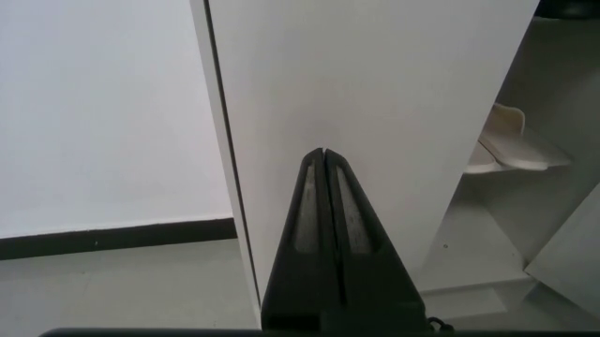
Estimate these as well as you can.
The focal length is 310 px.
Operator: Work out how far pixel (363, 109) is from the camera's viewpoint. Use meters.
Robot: About 0.232 m
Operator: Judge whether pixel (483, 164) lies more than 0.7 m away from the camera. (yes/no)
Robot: No
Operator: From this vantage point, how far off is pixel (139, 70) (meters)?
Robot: About 0.454 m
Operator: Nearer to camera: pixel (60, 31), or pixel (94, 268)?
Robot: Pixel (60, 31)
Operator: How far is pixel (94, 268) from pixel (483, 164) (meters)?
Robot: About 0.744 m
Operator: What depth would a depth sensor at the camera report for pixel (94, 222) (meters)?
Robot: About 0.629 m
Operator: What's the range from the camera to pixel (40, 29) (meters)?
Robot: About 0.410 m
